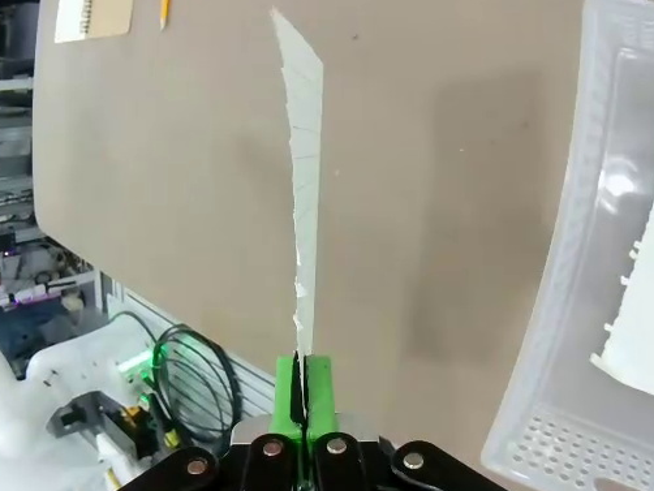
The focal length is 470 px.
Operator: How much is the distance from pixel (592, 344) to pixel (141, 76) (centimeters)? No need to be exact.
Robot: about 56 cm
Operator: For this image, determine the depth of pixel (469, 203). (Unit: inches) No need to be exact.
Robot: about 13 in
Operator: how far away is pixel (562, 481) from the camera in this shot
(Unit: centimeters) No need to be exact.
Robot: about 25 cm
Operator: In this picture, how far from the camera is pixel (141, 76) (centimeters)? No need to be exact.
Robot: about 54 cm
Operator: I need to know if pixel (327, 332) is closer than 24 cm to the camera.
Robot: no
